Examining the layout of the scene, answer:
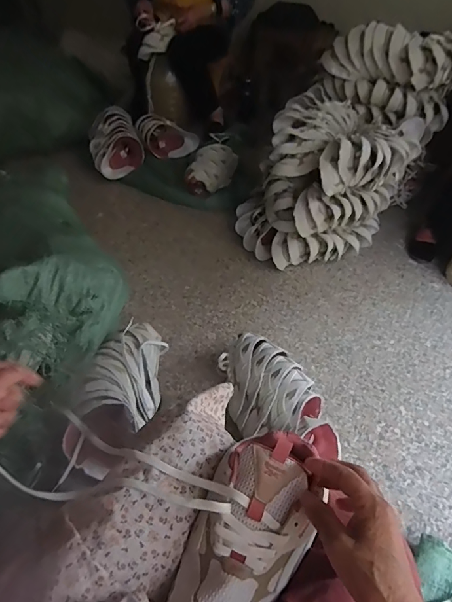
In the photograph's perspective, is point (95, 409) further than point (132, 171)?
No

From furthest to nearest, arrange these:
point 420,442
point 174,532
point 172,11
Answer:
point 172,11 → point 420,442 → point 174,532

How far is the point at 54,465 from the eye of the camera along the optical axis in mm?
788

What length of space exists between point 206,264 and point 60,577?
3.475 ft

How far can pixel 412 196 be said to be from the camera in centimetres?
169.0

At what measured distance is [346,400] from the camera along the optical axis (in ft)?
3.317

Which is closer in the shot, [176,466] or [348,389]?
[176,466]

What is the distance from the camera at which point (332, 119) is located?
1.341 m

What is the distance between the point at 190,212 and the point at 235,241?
0.808 feet

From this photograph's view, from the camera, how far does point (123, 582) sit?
36.8 cm

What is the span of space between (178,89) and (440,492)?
6.214 feet

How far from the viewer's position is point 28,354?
27.57 inches

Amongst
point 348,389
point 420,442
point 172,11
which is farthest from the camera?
point 172,11

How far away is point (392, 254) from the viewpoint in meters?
1.458

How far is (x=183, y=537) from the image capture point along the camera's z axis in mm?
407

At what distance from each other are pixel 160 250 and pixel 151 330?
458 millimetres

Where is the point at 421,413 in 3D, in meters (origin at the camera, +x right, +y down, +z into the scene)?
(0.498, 0.289, 0.996)

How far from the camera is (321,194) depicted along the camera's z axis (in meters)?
1.226

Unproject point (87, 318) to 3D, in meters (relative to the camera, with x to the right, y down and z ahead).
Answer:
(-0.308, 0.040, 0.874)

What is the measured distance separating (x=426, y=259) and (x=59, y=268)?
123.8 cm

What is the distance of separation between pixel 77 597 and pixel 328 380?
2.678 feet

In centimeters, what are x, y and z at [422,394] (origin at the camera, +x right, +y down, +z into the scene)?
(52.0, 24.8, 103.7)

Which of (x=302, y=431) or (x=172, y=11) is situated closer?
(x=302, y=431)
